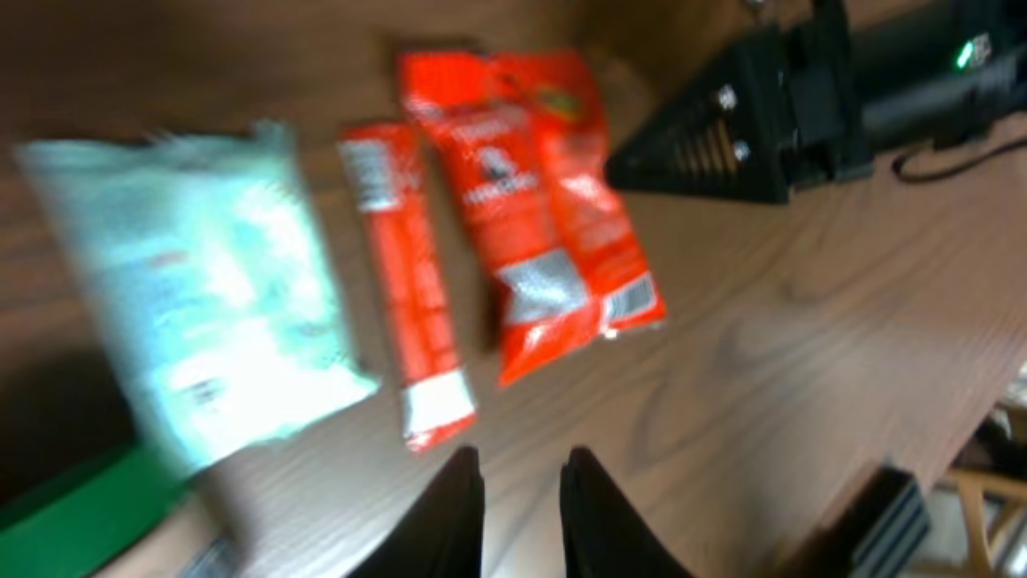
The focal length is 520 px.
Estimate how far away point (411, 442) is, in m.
0.258
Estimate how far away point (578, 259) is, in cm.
26.2
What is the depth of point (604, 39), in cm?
31.2
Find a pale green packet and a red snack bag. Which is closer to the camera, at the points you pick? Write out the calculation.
Pale green packet: pixel (183, 215), depth ≈ 19.3 cm
Red snack bag: pixel (376, 145), depth ≈ 24.4 cm
Compare the depths: 19.3 < 24.4
Closer: pale green packet
